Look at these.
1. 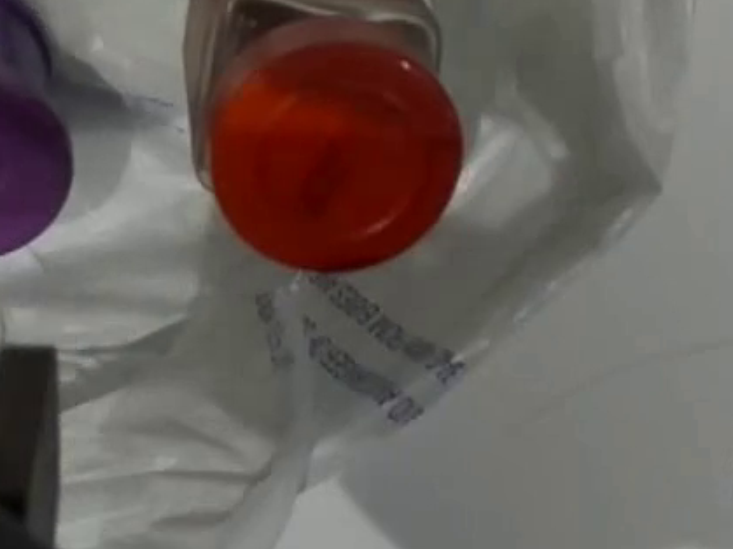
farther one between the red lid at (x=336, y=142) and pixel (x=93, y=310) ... Pixel (x=93, y=310)
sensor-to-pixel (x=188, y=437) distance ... 264 millimeters
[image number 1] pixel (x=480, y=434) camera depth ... 393 millimeters
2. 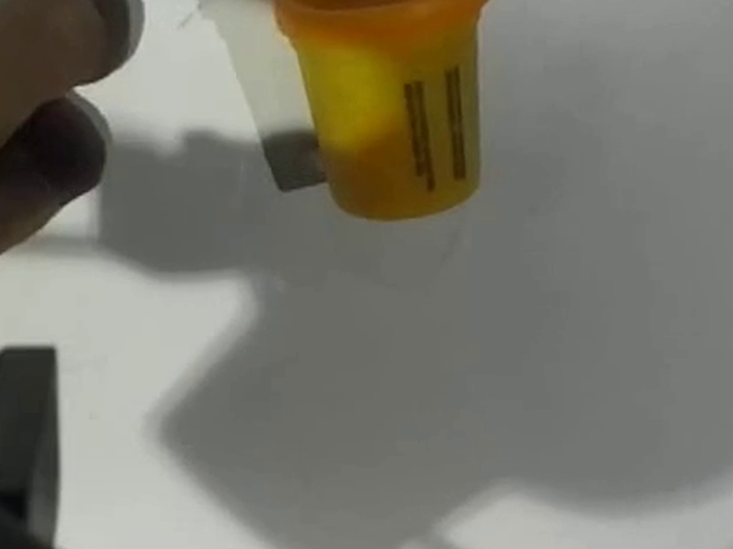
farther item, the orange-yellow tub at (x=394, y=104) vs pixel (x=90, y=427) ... Pixel (x=90, y=427)
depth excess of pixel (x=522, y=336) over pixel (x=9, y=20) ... 107 millimeters
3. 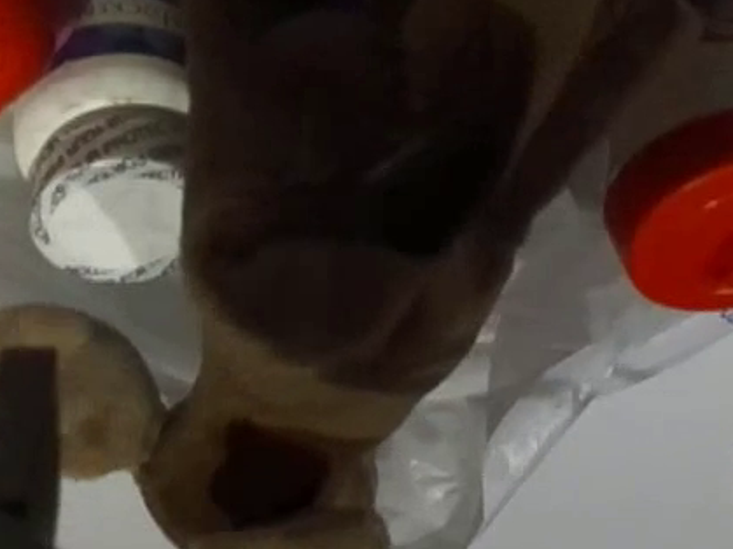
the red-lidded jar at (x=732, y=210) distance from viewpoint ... 247 millimeters
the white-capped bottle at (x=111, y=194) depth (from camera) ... 254 millimeters
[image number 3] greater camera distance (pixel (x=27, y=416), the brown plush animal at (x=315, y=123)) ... The brown plush animal at (x=315, y=123)
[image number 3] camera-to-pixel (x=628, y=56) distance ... 236 millimeters
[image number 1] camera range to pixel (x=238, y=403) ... 269 millimeters
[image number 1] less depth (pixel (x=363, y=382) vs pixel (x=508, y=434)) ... Pixel (x=363, y=382)
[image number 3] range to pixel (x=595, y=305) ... 321 millimeters
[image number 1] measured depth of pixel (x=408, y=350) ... 267 millimeters
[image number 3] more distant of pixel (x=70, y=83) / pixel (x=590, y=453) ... Pixel (x=590, y=453)
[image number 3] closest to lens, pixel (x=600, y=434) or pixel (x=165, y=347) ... Pixel (x=165, y=347)
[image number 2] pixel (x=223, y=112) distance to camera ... 331 millimeters
